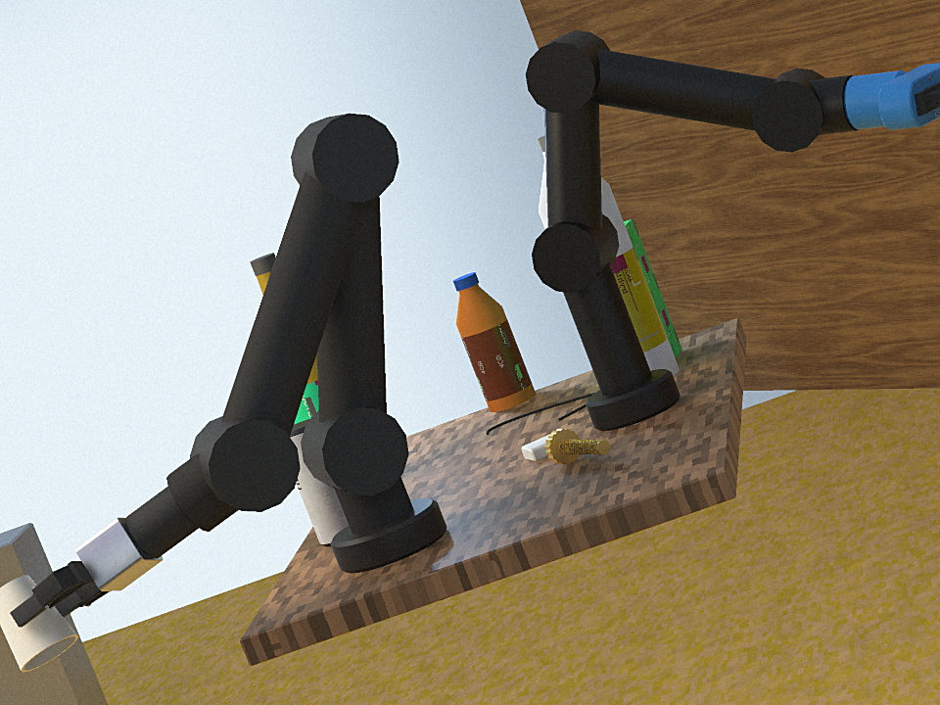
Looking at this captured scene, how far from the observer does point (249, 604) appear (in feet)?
25.903

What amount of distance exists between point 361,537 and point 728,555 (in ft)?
11.704

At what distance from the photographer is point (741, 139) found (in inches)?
300.55

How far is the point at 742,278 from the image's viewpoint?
7.930 m

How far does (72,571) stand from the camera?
2.830 m

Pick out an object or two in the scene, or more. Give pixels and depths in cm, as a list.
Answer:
- cup [36,632]: 286.0 cm

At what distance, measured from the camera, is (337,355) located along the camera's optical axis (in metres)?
2.943

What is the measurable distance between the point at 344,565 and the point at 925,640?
252.6 cm

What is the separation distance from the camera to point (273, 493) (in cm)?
280.5

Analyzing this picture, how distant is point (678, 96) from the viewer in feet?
10.209

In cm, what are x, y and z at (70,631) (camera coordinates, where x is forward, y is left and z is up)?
(287.9, 39.6, -27.7)

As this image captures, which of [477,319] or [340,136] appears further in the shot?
[477,319]

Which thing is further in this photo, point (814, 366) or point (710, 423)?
point (814, 366)

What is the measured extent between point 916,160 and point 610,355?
3.909 meters

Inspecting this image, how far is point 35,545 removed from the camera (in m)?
5.894

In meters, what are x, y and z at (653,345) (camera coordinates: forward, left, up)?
(3.352, -0.212, 0.008)

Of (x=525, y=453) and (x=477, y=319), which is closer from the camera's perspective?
(x=525, y=453)

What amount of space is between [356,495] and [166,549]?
0.213 m
